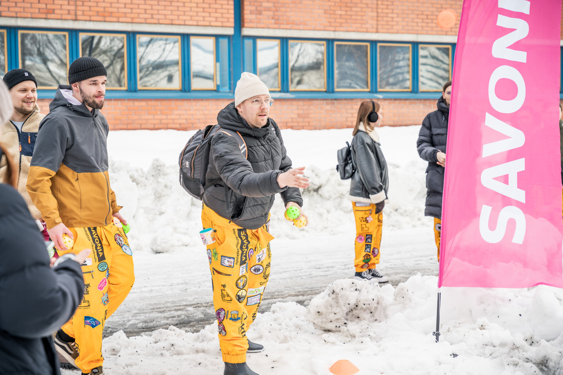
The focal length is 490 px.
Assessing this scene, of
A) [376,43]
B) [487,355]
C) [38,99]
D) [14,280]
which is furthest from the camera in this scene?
[376,43]

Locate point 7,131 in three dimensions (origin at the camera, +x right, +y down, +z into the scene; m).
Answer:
(-2.09, -0.43, 3.71)

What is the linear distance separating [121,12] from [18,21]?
7.59ft

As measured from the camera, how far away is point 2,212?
132 centimetres

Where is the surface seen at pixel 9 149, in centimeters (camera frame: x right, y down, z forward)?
(-204, -28, 364)

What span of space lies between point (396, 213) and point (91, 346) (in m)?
6.76

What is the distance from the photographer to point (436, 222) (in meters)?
5.50

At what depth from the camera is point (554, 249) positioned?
3439mm

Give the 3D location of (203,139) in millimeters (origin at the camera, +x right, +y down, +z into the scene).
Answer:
(-533, -331, 3332)

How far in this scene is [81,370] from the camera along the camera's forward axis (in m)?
3.29

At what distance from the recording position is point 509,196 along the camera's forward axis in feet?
11.1

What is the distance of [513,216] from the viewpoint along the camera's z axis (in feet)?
11.2

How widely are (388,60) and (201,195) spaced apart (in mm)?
12467

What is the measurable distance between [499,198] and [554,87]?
0.87 metres

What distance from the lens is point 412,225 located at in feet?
28.7

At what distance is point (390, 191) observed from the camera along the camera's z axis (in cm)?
926

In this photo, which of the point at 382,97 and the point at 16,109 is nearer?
the point at 16,109

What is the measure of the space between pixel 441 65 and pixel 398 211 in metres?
8.08

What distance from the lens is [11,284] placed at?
1310 mm

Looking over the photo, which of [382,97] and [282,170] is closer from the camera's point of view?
[282,170]

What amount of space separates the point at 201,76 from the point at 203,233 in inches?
404

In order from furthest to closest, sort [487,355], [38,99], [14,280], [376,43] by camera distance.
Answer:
1. [376,43]
2. [38,99]
3. [487,355]
4. [14,280]
